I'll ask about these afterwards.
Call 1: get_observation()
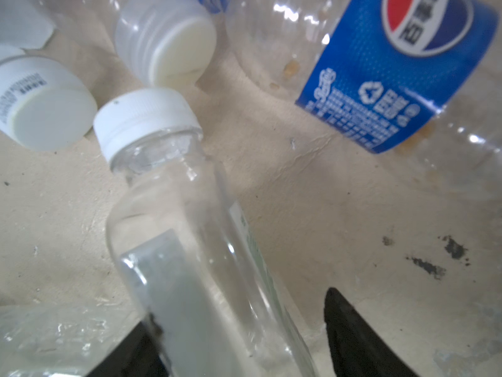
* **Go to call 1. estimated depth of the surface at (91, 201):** 5 inches
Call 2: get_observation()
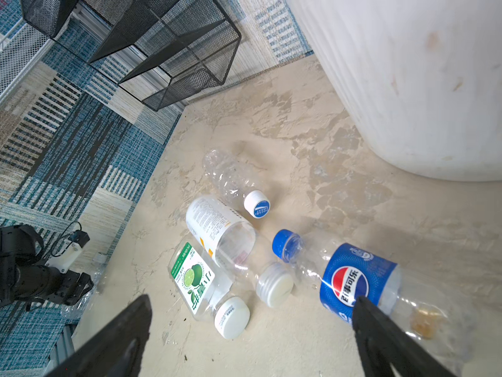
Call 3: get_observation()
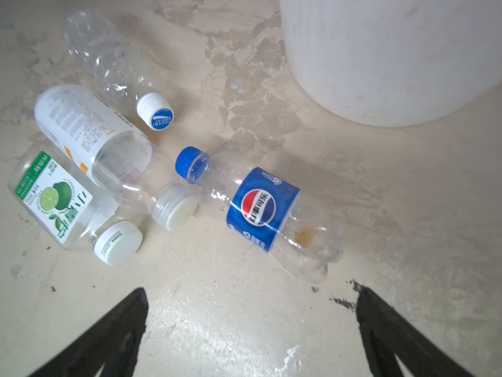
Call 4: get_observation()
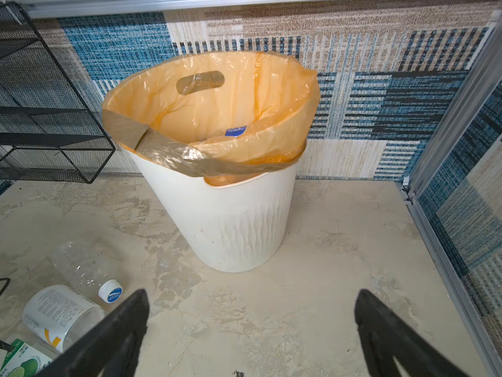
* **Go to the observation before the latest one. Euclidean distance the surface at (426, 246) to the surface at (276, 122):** 7 inches
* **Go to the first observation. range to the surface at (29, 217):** 5 inches
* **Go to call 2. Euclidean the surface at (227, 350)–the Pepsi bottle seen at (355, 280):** 8 inches
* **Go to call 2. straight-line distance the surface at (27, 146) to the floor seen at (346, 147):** 29 inches
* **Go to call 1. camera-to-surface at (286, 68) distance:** 3 inches
